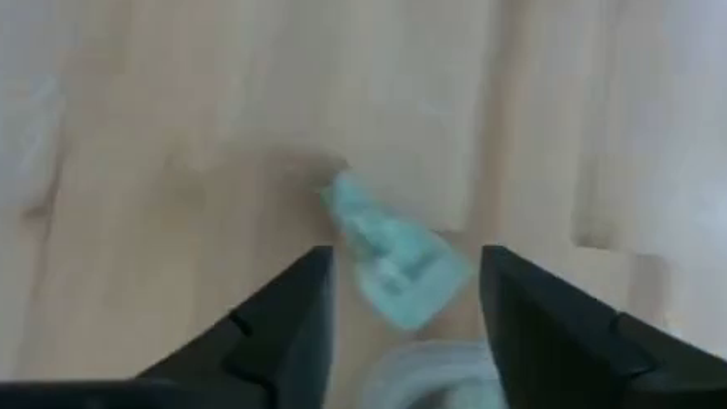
Q1. Give the depth of the surface at (147,256) relative to the camera. Use centimeters. Round it. Spell it out.
A1. seventeen centimetres

Q2. The surface at (409,155) closer than 34 centimetres to the lens? Yes or no?
A2. yes

Q3. please estimate depth for the surface at (470,12)
Use centimeters. Round it. Spell it out.
A3. eighteen centimetres

Q4. What's the z-distance of the surface at (154,322) from the camera, in centimeters? Round it. Spell it out.
A4. seventeen centimetres

